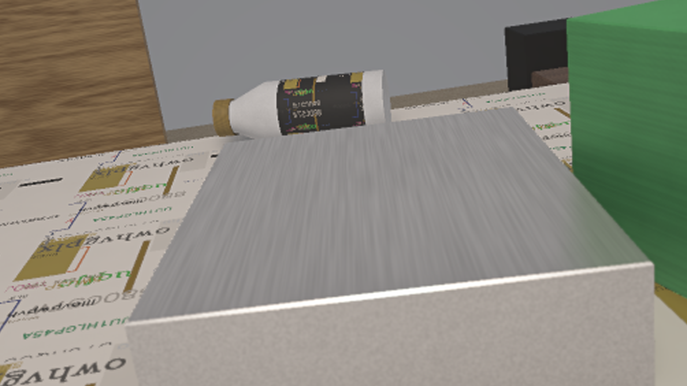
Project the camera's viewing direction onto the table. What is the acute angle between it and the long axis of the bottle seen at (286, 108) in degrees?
79 degrees.
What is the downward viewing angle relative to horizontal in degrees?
19 degrees.
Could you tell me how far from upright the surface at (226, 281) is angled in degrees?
90 degrees.
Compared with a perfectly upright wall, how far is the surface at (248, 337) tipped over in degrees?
0 degrees.
